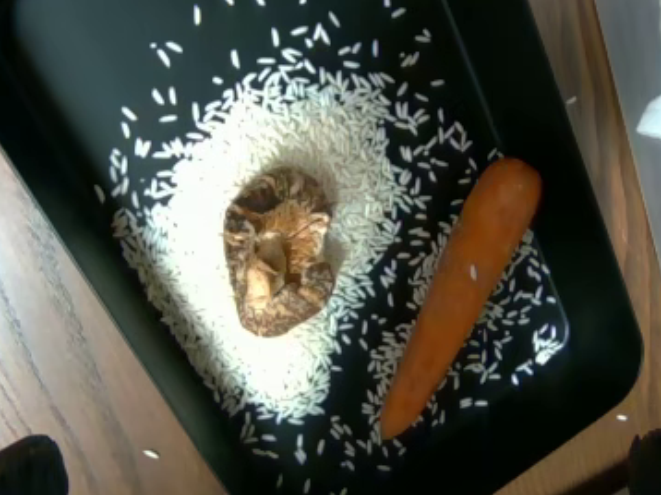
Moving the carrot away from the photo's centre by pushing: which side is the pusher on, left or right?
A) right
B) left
B
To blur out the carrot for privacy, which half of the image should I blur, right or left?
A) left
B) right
B
